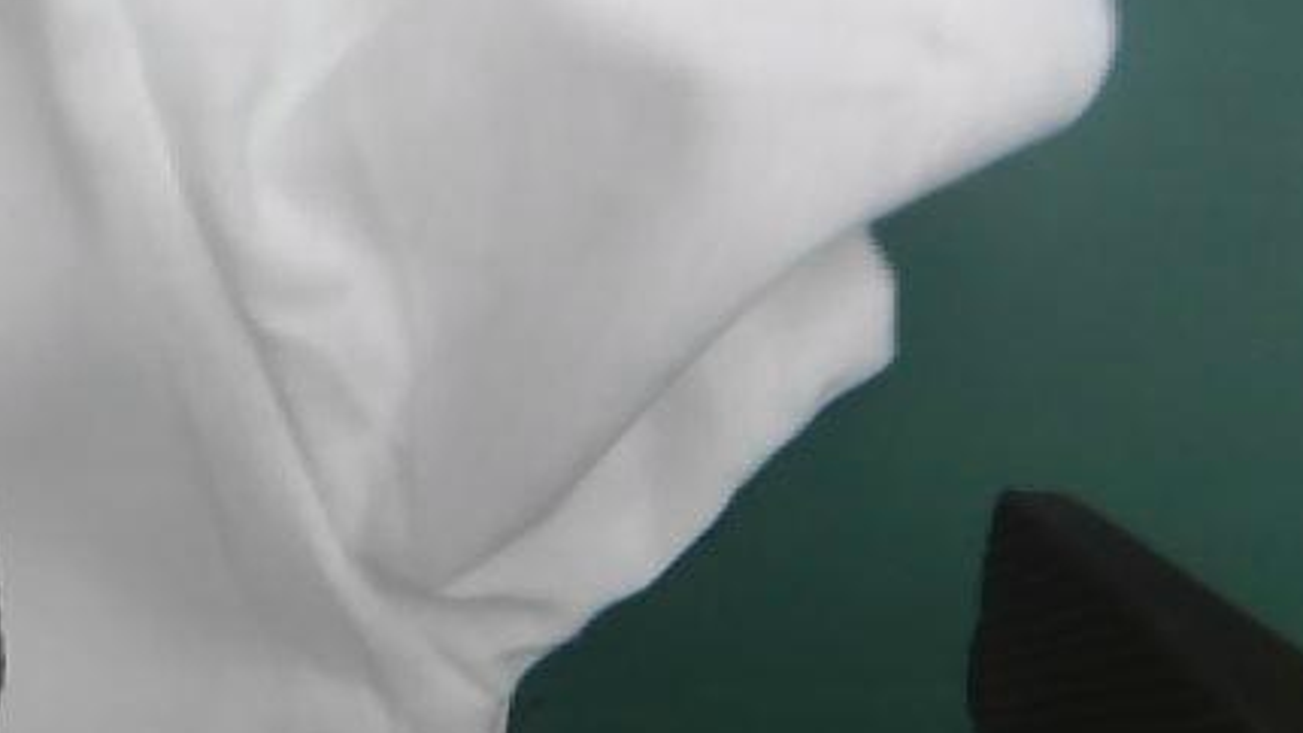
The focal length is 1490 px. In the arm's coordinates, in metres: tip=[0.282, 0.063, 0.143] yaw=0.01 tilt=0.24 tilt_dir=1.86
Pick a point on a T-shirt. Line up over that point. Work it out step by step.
T-shirt: at (416, 237)
Going straight down, the gripper lands at: (519, 375)
Error right in the image ≈ -0.014 m
Error up in the image ≈ 0.018 m
Image right, in the arm's axes = (cos(yaw), sin(yaw)) = (cos(0.01), sin(0.01)) = (1.000, 0.010)
Image up, in the arm's axes = (-sin(yaw), cos(yaw)) = (-0.010, 1.000)
Move = error right × image right + error up × image up = -0.014 × (1.000, 0.010) + 0.018 × (-0.010, 1.000) = (-0.014, 0.018) m
New position = tip + move = (0.282, 0.063) + (-0.014, 0.018) = (0.268, 0.081) m
Length of the move = √((-0.014)² + 0.018²) = 0.023 m
Lined up before the move (within 0.02 m)? 0.023 ≥ 0.02, so no
